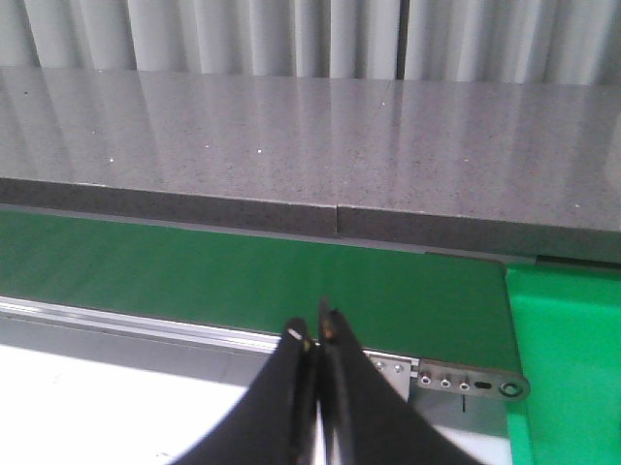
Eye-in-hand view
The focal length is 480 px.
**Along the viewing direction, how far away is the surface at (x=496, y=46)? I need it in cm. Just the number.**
103.2

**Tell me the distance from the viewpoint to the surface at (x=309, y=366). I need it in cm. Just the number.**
9.0

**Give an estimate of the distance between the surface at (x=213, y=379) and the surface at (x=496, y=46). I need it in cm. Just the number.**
92.2

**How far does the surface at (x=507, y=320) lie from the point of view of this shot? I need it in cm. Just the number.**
41.5

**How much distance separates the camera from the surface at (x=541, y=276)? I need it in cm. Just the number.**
53.3

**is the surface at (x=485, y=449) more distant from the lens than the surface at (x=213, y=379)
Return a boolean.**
false

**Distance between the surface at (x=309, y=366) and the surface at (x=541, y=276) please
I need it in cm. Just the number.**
51.4

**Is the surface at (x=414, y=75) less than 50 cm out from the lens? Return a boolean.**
false

